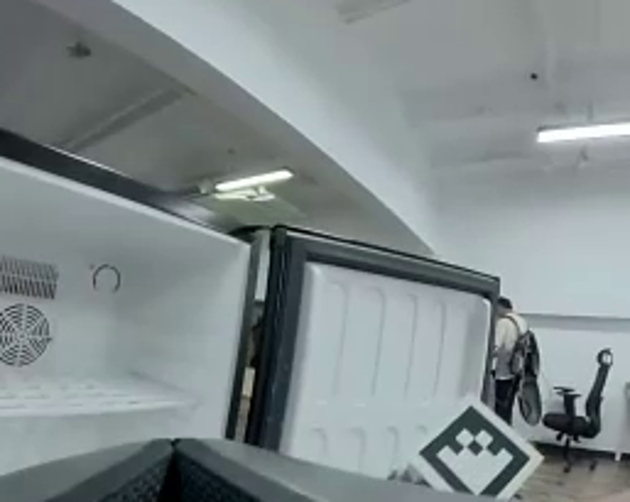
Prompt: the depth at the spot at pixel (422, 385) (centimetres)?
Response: I'd say 53.4 centimetres.

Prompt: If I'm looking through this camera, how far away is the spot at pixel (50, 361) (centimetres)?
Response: It's roughly 38.5 centimetres from the lens.

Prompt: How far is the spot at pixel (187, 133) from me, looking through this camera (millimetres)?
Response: It's about 3836 millimetres away.

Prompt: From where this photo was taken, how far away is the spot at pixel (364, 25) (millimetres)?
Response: Depth: 2850 millimetres.

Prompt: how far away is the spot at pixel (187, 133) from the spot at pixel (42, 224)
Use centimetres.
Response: Somewhere around 388.6 centimetres.

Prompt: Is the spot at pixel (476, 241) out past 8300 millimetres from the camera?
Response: no

